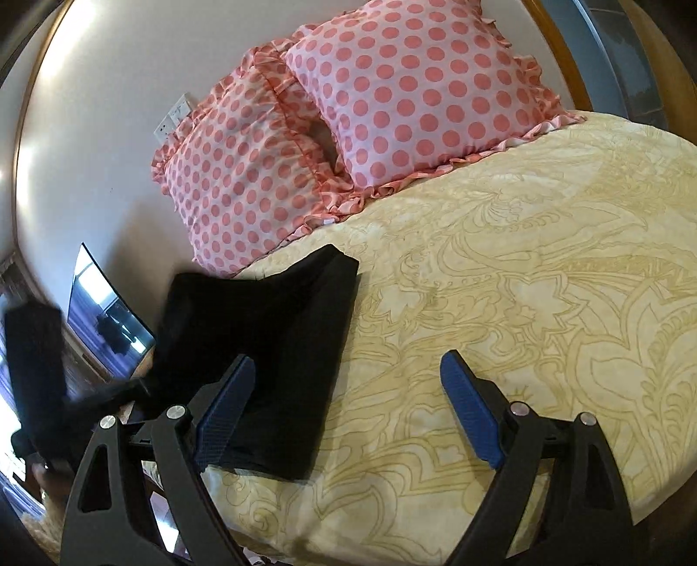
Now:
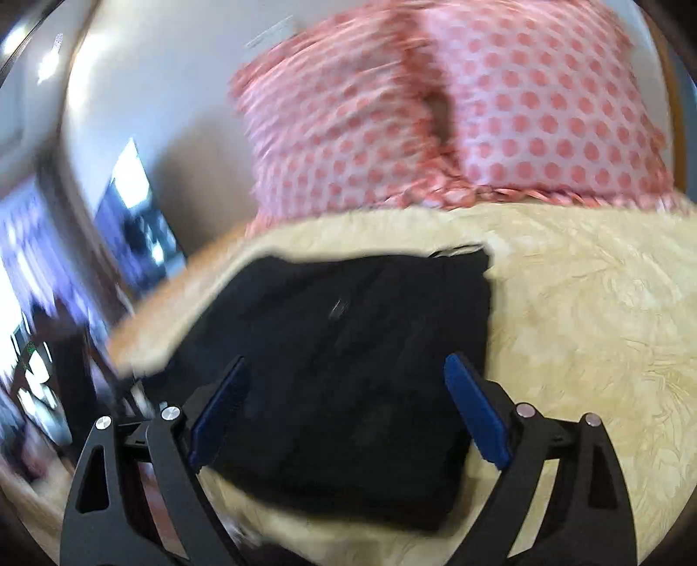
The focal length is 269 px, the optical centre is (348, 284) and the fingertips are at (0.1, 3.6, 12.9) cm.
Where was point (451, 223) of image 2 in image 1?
[343, 230]
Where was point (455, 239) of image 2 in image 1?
[344, 240]
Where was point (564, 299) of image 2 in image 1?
[431, 251]
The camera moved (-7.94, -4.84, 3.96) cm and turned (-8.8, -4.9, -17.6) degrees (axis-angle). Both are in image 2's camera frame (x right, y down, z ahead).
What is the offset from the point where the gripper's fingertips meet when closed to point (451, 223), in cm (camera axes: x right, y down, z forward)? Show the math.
Same point in image 1: (343, 230)
Lens distortion: too large to triangulate
Depth ≈ 32.7 cm
Right of the camera ≈ 13.6 cm
Down from the camera ≈ -7.9 cm
From the fingertips = (right, down, depth) - fingertips = (13.6, -7.9, 32.7) - (0.1, 3.6, 12.9) = (13.5, -11.5, 19.8) cm
Would the fingertips close on that exact spot? no
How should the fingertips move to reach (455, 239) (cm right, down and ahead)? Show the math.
Same point in image 1: (344, 240)
Lens distortion: too large to triangulate
Depth ≈ 29.6 cm
Right of the camera ≈ 12.6 cm
Down from the camera ≈ -5.3 cm
From the fingertips = (right, down, depth) - fingertips = (12.6, -5.3, 29.6) - (0.1, 3.6, 12.9) = (12.5, -8.9, 16.7) cm
Would the fingertips close on that exact spot? no
